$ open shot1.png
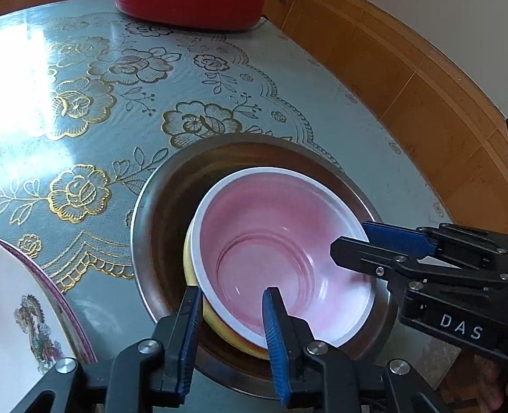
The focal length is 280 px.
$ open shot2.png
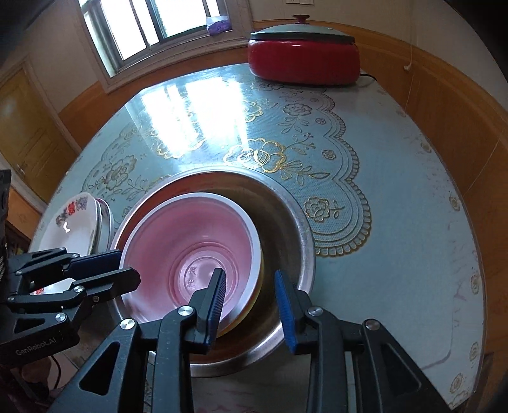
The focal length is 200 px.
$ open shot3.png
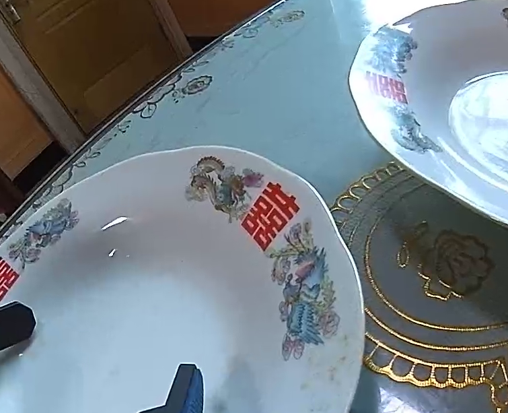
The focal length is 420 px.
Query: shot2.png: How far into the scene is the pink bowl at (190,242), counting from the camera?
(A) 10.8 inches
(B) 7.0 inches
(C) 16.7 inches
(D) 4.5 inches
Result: (B)
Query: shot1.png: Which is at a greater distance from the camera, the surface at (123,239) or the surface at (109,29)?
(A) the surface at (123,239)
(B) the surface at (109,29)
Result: (B)
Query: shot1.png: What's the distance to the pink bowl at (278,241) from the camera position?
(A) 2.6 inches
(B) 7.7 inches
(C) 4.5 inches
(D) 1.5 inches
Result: (B)
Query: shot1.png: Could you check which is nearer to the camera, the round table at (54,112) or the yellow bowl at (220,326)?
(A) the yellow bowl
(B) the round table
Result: (A)
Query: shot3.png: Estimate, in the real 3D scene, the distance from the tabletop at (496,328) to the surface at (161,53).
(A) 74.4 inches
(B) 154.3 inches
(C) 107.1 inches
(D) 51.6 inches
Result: (C)
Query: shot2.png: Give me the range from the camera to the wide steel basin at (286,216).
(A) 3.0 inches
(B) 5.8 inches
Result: (B)
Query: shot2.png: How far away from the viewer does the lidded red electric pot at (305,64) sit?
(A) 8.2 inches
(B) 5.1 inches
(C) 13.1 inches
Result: (C)
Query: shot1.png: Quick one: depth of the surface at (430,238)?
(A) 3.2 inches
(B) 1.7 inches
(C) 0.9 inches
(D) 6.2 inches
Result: (D)
